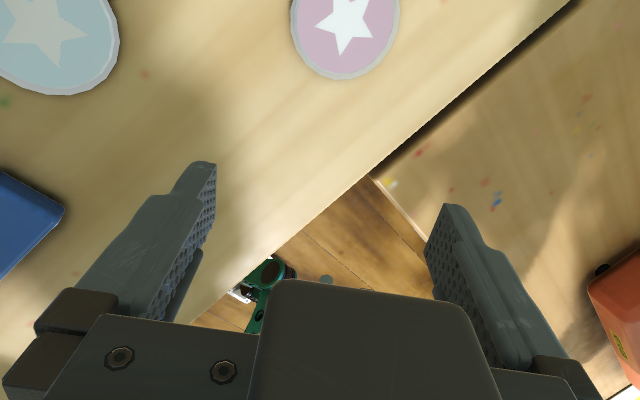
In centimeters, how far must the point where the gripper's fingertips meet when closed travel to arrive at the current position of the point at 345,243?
119.5

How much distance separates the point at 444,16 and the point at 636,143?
0.759 feet

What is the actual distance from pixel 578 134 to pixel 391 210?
1.035 meters

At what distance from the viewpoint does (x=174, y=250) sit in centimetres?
10.3

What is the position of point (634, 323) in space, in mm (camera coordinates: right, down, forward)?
(312, 122, 361)

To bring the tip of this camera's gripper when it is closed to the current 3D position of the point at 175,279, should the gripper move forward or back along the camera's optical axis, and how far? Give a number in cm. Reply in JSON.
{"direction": "back", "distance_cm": 4.2}

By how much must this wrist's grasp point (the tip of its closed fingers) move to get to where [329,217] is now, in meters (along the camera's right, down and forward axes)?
(0.030, 0.056, 1.099)

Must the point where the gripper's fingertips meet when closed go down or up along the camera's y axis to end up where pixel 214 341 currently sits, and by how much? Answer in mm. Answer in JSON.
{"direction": "down", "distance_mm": 22}

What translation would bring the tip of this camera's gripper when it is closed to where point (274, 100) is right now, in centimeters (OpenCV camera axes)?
(-2.9, -6.1, 5.0)

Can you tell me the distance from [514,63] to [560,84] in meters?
0.047

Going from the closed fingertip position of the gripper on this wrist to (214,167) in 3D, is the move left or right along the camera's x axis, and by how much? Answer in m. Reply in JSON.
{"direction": "left", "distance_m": 0.045}

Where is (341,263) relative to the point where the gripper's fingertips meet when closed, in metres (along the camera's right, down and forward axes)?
(0.079, 0.237, 1.229)

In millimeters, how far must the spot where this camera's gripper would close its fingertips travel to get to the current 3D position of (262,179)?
86

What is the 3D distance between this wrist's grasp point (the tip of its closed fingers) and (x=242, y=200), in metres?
0.095

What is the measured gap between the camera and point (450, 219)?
145 mm

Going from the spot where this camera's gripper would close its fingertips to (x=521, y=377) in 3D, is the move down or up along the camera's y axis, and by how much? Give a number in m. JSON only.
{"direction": "down", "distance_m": 0.031}

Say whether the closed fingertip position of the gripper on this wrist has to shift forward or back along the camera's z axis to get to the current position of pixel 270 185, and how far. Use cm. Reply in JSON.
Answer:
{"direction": "forward", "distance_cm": 7.8}

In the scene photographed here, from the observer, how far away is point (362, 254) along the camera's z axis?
1.393 metres

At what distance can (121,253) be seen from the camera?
3.77 inches

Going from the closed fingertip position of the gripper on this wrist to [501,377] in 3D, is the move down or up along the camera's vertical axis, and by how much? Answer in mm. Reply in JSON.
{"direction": "down", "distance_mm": 31}
